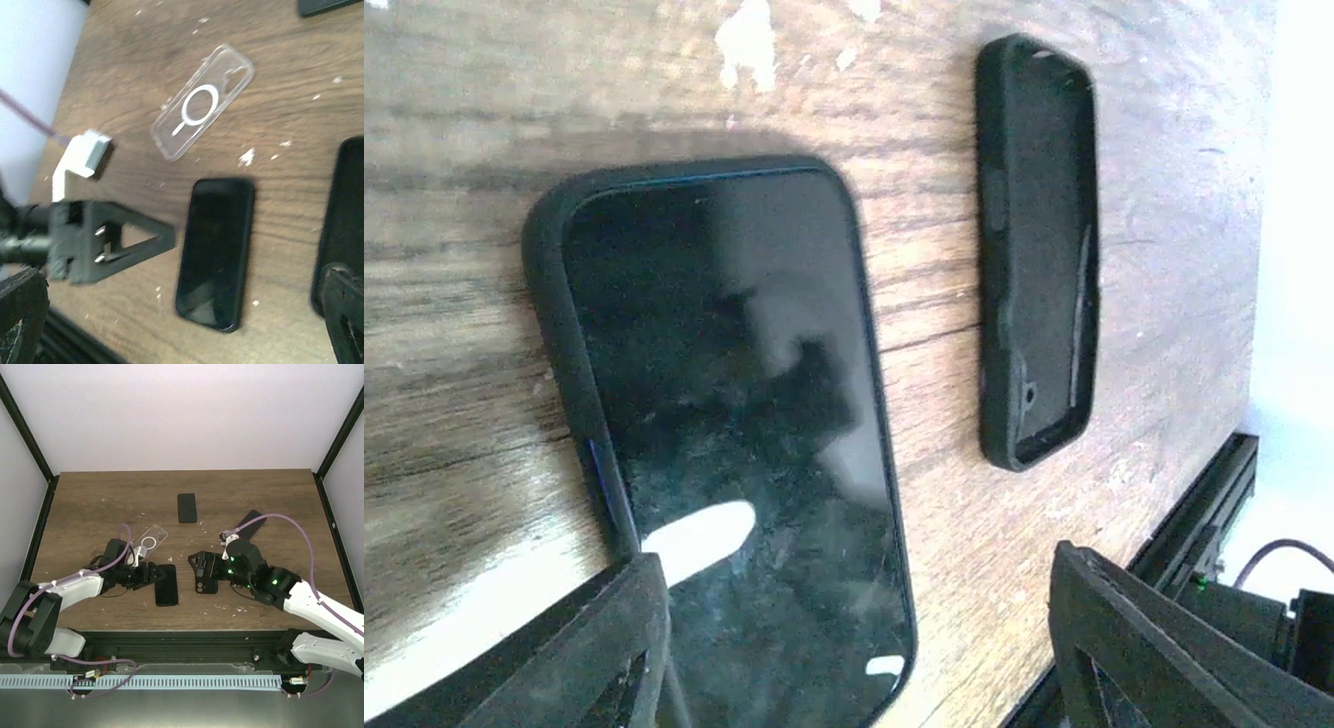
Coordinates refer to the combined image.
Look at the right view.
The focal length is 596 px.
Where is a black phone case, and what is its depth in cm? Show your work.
Location: (1039, 250)
Edge pixels: (1036, 39), (1041, 459)
Span in pixels = √((1041 - 1036)² + (459 - 39)²) = 420 px
Physical span ≈ 15.4 cm
Distance from the camera = focal length × physical span / span in pixels = 596 × 15.4 / 420 = 21.9 cm
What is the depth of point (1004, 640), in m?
0.25
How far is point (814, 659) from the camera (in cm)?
14.7
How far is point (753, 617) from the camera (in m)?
0.13
